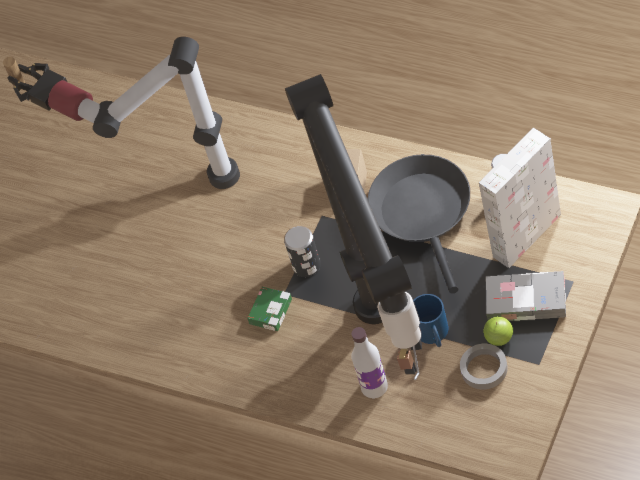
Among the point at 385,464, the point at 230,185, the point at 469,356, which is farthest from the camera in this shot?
the point at 385,464

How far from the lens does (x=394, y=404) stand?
5060mm

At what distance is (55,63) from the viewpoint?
5.76 metres

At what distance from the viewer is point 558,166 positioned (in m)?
6.40

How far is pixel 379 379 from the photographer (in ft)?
16.49

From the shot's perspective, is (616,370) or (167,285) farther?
(616,370)

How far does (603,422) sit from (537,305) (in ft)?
3.07

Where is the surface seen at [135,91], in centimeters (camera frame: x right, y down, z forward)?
(-41.0, -33.0, 510.9)

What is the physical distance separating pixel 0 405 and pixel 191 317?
3.879ft

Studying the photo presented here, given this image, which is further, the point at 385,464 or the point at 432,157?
the point at 385,464

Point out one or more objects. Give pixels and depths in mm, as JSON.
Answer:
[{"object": "mug", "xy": [431, 319], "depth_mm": 5159}, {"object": "bottle", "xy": [368, 365], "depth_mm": 4962}]

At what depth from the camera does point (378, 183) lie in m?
5.35

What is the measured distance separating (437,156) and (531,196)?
0.34 meters

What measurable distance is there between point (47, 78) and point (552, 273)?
4.019ft

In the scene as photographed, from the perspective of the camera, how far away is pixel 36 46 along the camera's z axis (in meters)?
6.96

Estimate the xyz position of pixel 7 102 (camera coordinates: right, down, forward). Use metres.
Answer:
(-0.778, -0.342, 5.718)

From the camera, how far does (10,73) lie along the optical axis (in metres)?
5.25

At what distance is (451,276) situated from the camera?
16.852ft
